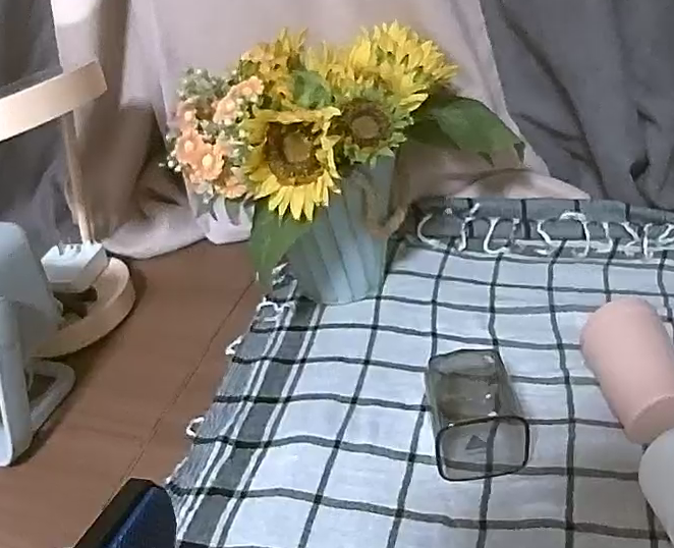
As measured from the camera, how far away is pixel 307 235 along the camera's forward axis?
60.6cm

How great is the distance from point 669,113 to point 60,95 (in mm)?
618

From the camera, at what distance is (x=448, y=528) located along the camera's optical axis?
15.62 inches

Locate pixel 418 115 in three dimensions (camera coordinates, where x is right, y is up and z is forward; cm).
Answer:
(7.9, 15.9, 61.0)

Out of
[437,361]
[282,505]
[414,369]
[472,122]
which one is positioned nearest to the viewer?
[282,505]

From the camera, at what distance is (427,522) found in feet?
1.328

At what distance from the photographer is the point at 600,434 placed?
0.444 m

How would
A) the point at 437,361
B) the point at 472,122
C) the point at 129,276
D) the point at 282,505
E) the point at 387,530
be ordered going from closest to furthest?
the point at 387,530
the point at 282,505
the point at 437,361
the point at 472,122
the point at 129,276

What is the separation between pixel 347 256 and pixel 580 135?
31.3 centimetres

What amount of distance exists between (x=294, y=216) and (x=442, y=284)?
0.218m

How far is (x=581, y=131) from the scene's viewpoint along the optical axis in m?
0.642

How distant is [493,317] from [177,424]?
1.037ft

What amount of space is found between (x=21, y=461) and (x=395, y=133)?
44.4 cm

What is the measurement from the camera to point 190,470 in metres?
0.478

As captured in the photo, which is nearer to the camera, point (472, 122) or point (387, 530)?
point (387, 530)

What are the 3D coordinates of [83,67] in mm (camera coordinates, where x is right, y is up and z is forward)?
(-251, 200, 553)

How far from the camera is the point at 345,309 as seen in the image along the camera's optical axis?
2.118 ft

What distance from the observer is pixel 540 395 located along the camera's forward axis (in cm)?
49.4

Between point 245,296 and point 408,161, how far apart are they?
0.238 metres

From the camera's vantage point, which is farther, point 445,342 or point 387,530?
point 445,342

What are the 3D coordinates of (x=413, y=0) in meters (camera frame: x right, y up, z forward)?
(0.072, 0.285, 0.605)

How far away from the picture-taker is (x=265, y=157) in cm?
51.0

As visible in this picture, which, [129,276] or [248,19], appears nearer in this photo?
[248,19]
